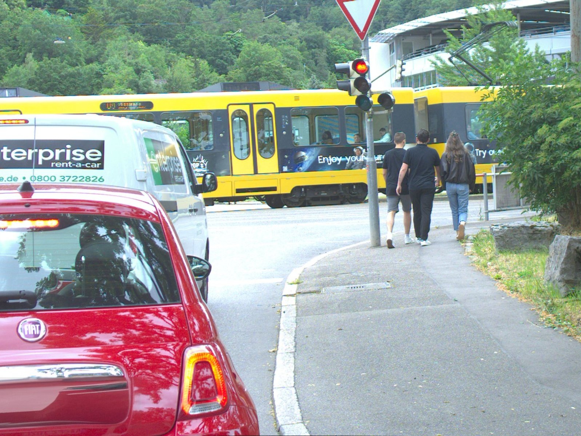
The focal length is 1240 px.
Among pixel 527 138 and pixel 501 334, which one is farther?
pixel 527 138

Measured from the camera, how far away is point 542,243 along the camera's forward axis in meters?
15.5

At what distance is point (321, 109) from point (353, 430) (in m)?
29.8

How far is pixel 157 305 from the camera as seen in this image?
5.00 m

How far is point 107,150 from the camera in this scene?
9.11 metres

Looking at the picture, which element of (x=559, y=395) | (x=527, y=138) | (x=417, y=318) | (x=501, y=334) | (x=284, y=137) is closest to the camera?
(x=559, y=395)

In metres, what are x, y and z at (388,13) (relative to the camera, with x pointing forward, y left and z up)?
(19.34, -1.53, 3.16)

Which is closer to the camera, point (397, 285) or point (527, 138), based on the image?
point (397, 285)

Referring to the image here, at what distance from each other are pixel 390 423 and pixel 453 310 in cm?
437

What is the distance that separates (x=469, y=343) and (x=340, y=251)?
1105 centimetres

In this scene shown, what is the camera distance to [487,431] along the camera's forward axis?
22.5ft

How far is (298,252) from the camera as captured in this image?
66.8ft

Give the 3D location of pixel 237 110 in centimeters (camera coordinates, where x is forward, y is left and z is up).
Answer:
(3542, 151, 305)

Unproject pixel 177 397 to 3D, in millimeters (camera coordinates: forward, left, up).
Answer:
(4171, 378, -598)

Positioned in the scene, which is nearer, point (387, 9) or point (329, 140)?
point (387, 9)

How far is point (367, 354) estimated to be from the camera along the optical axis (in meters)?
9.51

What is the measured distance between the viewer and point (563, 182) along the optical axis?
59.4 ft

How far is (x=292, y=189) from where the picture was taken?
36271 mm

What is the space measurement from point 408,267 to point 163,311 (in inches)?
463

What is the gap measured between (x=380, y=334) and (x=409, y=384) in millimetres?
2237

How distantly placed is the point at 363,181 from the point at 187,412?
32629 millimetres

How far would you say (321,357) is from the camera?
31.3 feet

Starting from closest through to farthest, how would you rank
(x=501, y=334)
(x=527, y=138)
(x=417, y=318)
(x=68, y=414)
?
(x=68, y=414) → (x=501, y=334) → (x=417, y=318) → (x=527, y=138)
